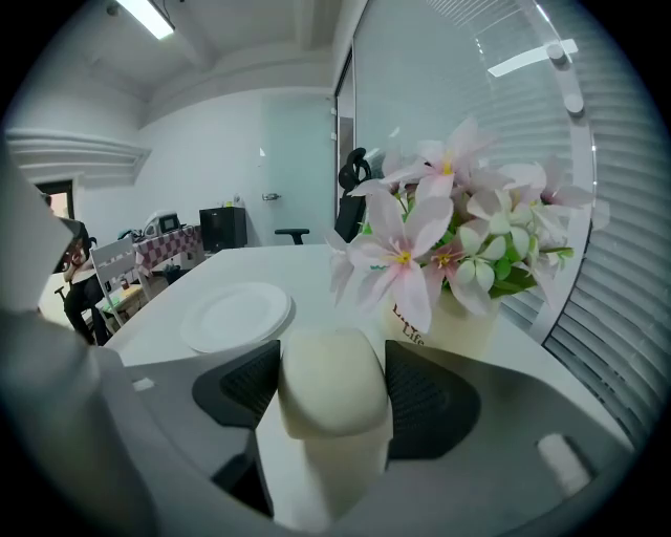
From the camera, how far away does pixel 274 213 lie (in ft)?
6.158

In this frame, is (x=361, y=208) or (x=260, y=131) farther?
(x=260, y=131)

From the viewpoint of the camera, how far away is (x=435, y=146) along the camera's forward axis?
7.8 cm

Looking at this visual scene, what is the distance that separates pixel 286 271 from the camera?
339 millimetres

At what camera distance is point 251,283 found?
26.9 centimetres

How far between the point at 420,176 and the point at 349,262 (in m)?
0.071

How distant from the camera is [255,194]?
5.756 feet

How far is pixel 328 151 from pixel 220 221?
4.968 feet

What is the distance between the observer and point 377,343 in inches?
6.23

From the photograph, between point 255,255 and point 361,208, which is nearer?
point 255,255

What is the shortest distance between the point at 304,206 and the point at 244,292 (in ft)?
6.069

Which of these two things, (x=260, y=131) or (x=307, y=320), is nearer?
(x=307, y=320)

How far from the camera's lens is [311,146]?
165.0 centimetres

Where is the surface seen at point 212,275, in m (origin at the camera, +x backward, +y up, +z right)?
(-0.313, -0.024, -0.287)

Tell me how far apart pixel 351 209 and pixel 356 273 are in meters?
0.431

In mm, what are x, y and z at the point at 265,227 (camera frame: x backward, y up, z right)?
(-1919, 491, -905)

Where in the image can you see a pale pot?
(450, 321)

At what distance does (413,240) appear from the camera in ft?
0.222
